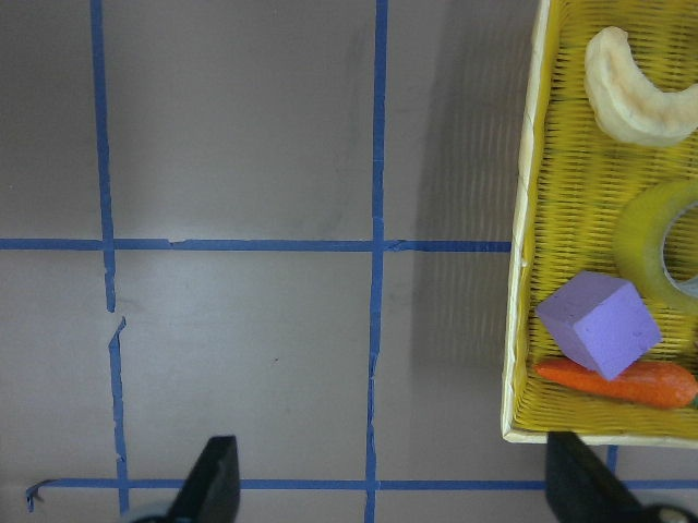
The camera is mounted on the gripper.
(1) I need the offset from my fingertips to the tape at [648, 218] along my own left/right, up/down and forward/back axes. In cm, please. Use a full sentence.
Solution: The end effector reaches the tape at [648, 218] with its fingertips after moving 23.1 centimeters right, 6.4 centimeters up and 26.4 centimeters forward.
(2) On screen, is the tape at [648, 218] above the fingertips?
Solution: Yes.
